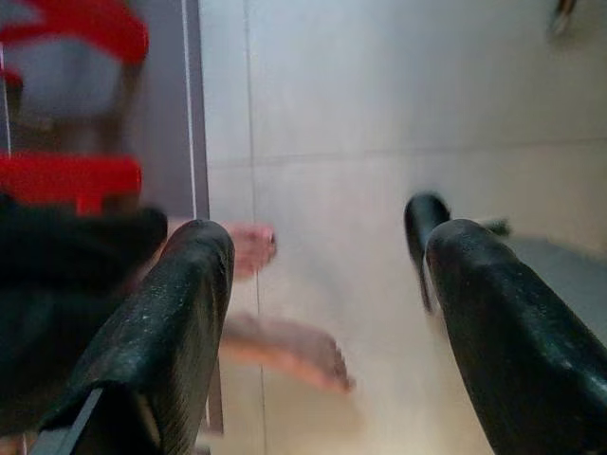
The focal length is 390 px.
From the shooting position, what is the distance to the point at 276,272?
683 mm

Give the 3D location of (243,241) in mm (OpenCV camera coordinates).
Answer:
(-105, 24, 661)

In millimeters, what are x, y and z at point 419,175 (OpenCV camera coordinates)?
(180, -81, 614)

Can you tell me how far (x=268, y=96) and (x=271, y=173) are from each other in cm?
13.1

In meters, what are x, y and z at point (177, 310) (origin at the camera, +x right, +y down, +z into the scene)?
(-0.021, 0.014, 0.065)

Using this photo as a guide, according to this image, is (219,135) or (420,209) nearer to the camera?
(420,209)

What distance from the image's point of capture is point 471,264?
0.081 metres

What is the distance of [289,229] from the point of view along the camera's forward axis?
67.2cm

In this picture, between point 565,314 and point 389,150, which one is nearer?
point 565,314

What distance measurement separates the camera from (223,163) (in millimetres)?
690

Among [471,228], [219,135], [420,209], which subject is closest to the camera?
[471,228]

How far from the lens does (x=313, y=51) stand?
25.06 inches

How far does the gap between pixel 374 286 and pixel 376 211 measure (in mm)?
124

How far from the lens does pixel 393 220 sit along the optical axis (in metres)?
0.630

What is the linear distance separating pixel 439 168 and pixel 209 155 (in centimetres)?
39.5

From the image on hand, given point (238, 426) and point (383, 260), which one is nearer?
point (383, 260)

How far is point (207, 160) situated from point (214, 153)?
0.023 metres

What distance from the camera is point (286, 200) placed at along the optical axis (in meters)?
0.668

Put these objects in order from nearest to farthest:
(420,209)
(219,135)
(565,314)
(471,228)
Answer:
1. (565,314)
2. (471,228)
3. (420,209)
4. (219,135)

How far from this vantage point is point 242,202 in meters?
0.688

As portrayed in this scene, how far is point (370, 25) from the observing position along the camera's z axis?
61.3 cm

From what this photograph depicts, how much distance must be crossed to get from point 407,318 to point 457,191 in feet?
0.718

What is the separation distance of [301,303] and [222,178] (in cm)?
26.0
